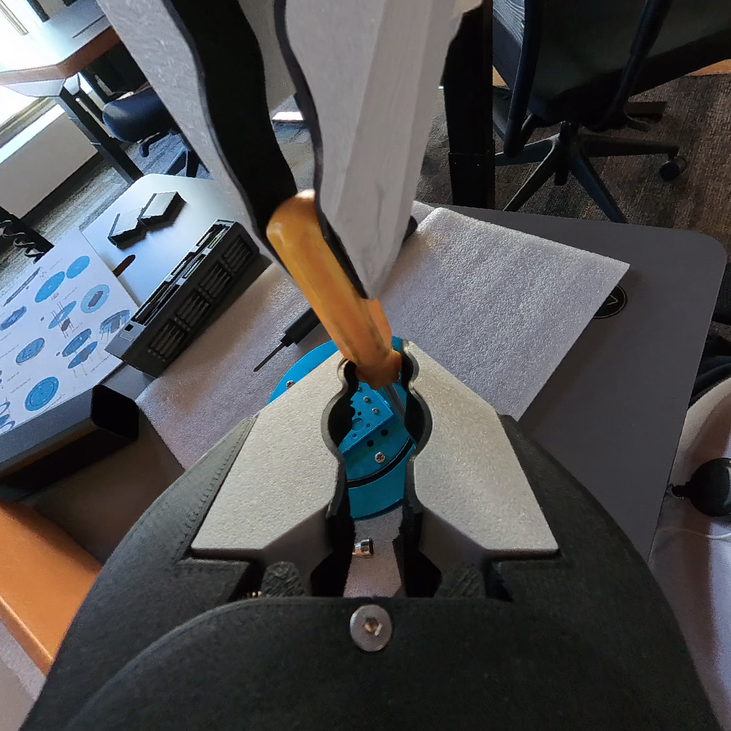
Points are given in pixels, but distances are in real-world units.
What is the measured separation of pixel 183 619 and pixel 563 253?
0.30 m

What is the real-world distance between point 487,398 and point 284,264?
0.583 ft

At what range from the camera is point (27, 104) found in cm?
260.1

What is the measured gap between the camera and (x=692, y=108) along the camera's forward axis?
1.27 m

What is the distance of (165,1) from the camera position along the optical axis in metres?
0.06

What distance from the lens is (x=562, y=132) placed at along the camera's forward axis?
105.3 centimetres

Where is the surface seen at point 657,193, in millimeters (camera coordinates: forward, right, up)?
(1135, 952, 557)

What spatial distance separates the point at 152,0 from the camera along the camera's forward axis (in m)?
0.06

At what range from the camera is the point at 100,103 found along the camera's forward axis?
6.425 feet

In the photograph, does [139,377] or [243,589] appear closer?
[243,589]

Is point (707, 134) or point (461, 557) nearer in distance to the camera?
point (461, 557)

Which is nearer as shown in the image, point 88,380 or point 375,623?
point 375,623

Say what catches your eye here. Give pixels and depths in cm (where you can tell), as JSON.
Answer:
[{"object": "blue block", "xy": [366, 428], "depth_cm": 20.5}, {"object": "orange screwdriver handle", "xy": [325, 286], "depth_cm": 8.7}, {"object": "office chair", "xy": [623, 48]}, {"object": "loose screw", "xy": [364, 548], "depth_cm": 20.2}, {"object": "blue round disc", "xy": [371, 497], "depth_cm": 18.8}, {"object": "printed sheet", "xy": [27, 323], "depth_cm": 46.4}]

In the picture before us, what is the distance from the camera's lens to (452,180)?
75.9cm

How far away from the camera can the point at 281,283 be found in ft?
1.16

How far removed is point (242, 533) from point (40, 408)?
0.43 metres

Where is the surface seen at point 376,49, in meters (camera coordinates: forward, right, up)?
(0.052, 0.002, 0.044)

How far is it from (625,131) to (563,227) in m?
1.50
